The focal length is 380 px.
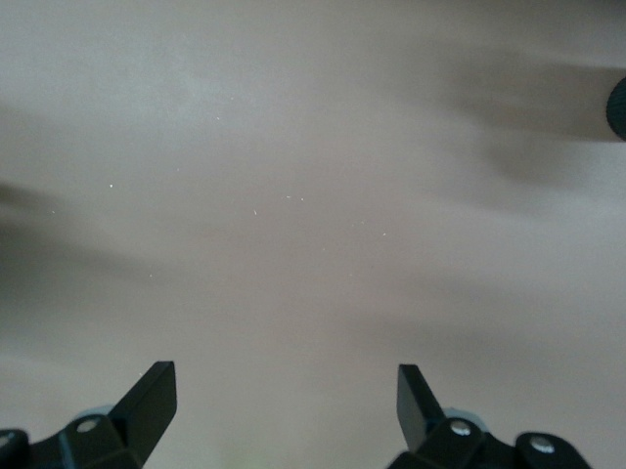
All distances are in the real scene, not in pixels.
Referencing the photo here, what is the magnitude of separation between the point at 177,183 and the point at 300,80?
231 millimetres

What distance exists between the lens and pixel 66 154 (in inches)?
21.89

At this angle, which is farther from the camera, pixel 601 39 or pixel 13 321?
pixel 13 321

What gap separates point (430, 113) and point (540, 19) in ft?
0.601

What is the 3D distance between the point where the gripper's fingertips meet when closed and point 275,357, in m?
0.460

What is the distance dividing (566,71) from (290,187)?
40.8 cm

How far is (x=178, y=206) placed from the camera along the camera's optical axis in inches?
22.18

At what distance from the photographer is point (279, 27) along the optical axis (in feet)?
1.680

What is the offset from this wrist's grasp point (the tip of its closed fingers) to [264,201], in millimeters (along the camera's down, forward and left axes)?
(-110, 392, 64)

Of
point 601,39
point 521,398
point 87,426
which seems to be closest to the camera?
point 87,426

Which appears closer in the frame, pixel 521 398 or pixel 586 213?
pixel 586 213

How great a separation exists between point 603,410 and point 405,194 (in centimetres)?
47.1

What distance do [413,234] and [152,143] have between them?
40.3 centimetres

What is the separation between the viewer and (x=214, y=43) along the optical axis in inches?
20.44

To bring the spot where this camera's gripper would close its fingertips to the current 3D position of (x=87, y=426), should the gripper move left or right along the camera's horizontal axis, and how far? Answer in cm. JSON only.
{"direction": "left", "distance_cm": 5.3}

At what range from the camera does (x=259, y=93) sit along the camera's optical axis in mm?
529

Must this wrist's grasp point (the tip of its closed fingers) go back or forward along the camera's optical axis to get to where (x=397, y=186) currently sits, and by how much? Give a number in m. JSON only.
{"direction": "forward", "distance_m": 0.381}

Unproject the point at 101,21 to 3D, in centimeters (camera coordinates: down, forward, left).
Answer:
(-29.8, 52.0, 29.7)

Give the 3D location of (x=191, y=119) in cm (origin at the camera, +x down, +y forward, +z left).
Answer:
(-16.7, 53.9, 17.8)

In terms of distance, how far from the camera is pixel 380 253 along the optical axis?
0.563 meters

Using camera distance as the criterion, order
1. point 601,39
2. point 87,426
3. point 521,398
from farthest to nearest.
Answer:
point 521,398
point 601,39
point 87,426

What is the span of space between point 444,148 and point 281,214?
0.825 ft

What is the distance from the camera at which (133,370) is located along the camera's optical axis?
617mm

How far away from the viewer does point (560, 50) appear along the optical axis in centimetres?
50.2

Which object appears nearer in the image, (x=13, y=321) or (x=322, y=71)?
(x=322, y=71)

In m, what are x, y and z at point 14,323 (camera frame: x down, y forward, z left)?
(0.143, 0.610, 0.490)

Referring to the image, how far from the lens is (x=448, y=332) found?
1.907 feet
